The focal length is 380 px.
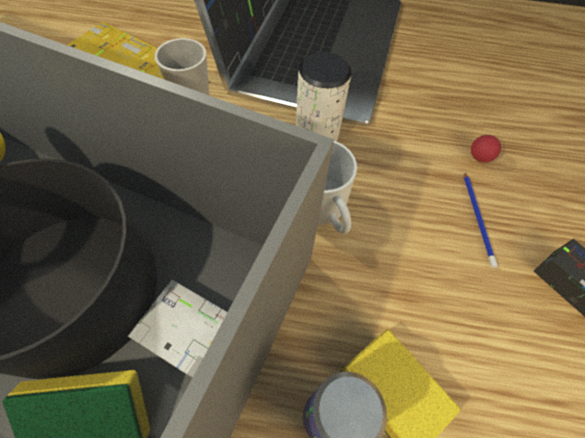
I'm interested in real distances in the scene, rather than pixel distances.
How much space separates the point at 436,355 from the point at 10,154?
0.62 metres

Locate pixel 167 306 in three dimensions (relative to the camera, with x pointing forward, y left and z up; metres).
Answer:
(0.402, 0.134, -0.094)

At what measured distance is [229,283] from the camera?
445mm

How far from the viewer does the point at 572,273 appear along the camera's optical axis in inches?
16.89

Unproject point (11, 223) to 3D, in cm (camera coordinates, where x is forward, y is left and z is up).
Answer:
(43.2, 32.3, -0.5)

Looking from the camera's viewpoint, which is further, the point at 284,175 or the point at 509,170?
the point at 509,170

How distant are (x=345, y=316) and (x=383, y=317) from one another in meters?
0.04

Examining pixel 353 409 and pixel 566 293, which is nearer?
pixel 353 409

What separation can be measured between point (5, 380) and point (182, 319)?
18.8 centimetres

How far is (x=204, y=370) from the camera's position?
19.5cm

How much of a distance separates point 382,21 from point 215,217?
51.2cm

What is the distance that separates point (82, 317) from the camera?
31.2cm

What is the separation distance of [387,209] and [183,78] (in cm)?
31.7

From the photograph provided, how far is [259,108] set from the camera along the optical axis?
1.952 feet

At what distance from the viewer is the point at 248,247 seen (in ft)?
1.54

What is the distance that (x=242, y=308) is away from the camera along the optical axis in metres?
0.21

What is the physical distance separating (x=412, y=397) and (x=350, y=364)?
2.51 inches

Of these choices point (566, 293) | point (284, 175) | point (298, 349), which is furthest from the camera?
point (566, 293)

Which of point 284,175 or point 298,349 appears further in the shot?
point 298,349

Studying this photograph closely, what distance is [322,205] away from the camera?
0.45 metres

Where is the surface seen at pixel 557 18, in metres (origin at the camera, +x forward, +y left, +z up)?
(0.747, -0.529, 0.400)

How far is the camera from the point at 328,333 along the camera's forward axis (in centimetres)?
42.4

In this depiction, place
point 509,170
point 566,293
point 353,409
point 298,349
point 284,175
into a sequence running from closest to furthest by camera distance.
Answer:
point 353,409 < point 284,175 < point 298,349 < point 566,293 < point 509,170
